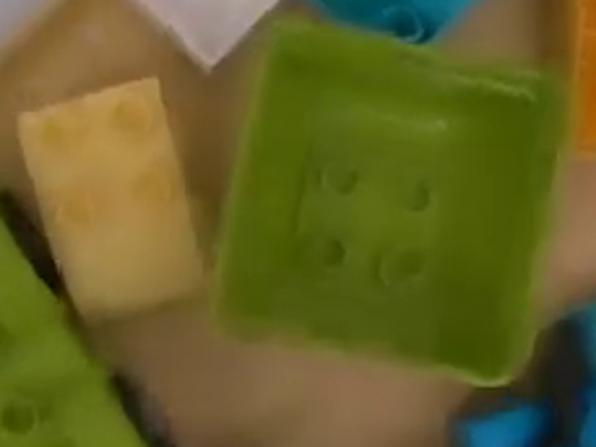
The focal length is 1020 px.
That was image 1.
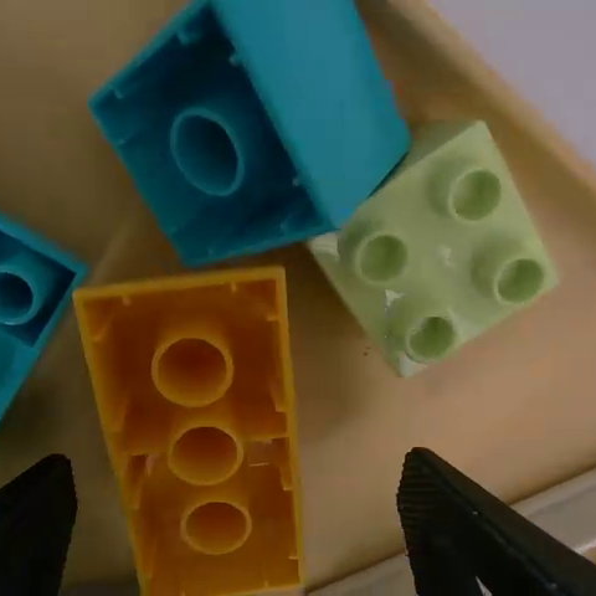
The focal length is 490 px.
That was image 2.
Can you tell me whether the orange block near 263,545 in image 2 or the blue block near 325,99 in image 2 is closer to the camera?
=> blue block
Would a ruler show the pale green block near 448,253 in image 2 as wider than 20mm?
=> Yes.
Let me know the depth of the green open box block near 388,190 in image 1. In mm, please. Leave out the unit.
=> 226
